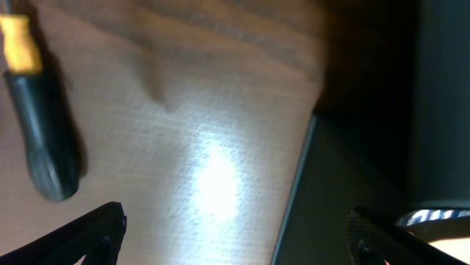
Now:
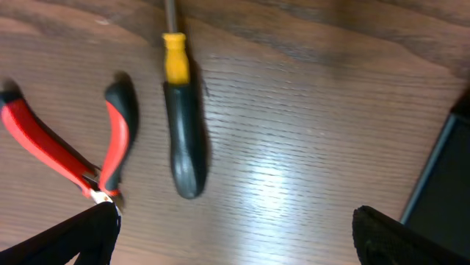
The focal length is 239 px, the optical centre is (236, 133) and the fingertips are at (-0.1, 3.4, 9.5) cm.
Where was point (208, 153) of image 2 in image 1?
[83, 152]
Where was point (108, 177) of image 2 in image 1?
out of view
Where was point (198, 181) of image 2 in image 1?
[63, 181]
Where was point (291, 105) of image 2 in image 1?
[164, 101]
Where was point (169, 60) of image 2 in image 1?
[8, 47]
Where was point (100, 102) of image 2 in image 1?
out of view
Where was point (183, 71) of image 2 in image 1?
[29, 59]
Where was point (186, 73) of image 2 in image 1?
[32, 61]
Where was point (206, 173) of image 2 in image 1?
[81, 173]
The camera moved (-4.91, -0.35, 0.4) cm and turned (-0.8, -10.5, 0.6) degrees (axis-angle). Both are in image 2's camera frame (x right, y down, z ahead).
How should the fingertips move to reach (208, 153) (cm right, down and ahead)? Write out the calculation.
In image 1: (83, 152)
Lens distortion: small
With the camera's turn undone = (83, 152) rotated by (0.8, 10.5, -0.6) degrees = (139, 148)
Parallax in x = 139 − 208 = -69 px
Pixels from centre = 139 − 236 = -97 px
Depth = (focal length × move right − pixels from centre × move ahead) ÷ parallax = (239 × (-4.91) − (-97) × 0.4) ÷ (-69) = (-1173.49 − (-38.8)) ÷ (-69) = -1134.69 ÷ (-69) = 16.4 cm
Right of the camera = (x − centre x) × depth ÷ focal length = (208 − 236) × 16.4 ÷ 239 = -1.9 cm
Down from the camera = (y − centre y) × depth ÷ focal length = (153 − 133) × 16.4 ÷ 239 = 1.4 cm
Offset = (right, down, depth) − fingertips = (-1.9, 1.4, 16.4) − (-0.1, 3.4, 9.5) = (-1.8, -2.0, 6.9) cm
Would the fingertips close on that exact spot? no
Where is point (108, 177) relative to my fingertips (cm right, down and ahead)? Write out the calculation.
In image 1: out of view, so can't triangulate
Depth by eye ≈ 16.0 cm
Right of the camera = (x − centre x) × depth ÷ focal length = (108 − 236) × 16.0 ÷ 239 = -8.6 cm
Down from the camera = (y − centre y) × depth ÷ focal length = (177 − 133) × 16.0 ÷ 239 = 2.9 cm
Offset = (right, down, depth) − fingertips = (-8.6, 2.9, 16.0) − (-0.1, 3.4, 9.5) = (-8.5, -0.5, 6.5) cm
Would the fingertips close on that exact spot? no
